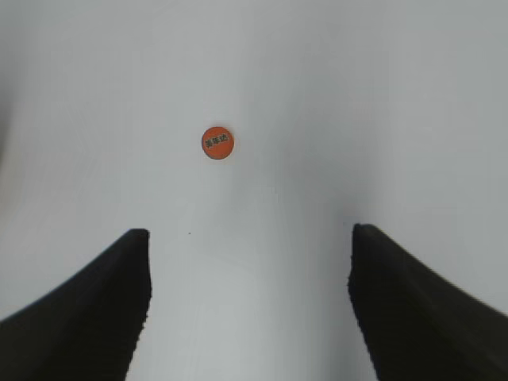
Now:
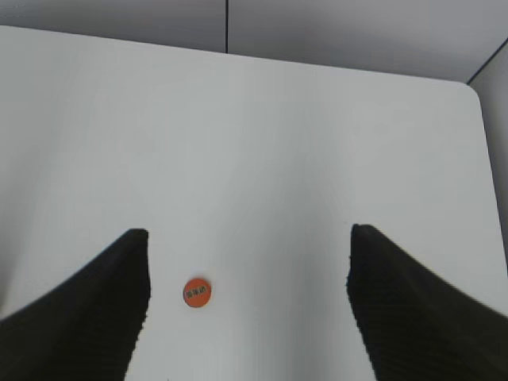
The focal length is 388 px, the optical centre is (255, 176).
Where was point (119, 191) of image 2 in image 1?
[125, 30]
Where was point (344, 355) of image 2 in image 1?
[391, 210]
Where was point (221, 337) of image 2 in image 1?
[250, 191]
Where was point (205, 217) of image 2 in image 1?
[228, 60]
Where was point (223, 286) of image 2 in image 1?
[251, 137]
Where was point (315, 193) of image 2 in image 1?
[363, 28]
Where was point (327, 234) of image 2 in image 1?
[376, 78]
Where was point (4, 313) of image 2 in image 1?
[10, 165]
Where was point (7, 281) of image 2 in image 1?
[9, 131]
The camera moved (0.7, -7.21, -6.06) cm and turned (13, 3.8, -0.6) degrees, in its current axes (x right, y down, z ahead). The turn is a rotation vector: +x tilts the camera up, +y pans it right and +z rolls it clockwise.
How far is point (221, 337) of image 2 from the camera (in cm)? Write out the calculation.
Match in image 1: (250, 191)
Lens distortion: small
With the camera's turn undone = (250, 191) rotated by (-13, -3.8, 0.6) degrees = (223, 282)
Shift in y = 282 − 337 = -55 px
Pixels from centre = 282 − 176 = 106 px
Depth = (focal length × move down − pixels from centre × move ahead) ÷ shift = (388 × (-7.21) − 106 × (-6.06)) ÷ (-55) = (-2797.48 − (-642.36)) ÷ (-55) = -2155.12 ÷ (-55) = 39.2 cm
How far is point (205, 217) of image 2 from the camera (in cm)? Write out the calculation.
Match in image 1: (228, 60)
Lens distortion: small
With the camera's turn undone = (228, 60) rotated by (-13, -3.8, 0.6) degrees = (204, 150)
Shift in y = 150 − 217 = -67 px
Pixels from centre = 150 − 176 = -26 px
Depth = (focal length × move down − pixels from centre × move ahead) ÷ shift = (388 × (-7.21) − (-26) × (-6.06)) ÷ (-67) = (-2797.48 − 157.56) ÷ (-67) = -2955.04 ÷ (-67) = 44.1 cm
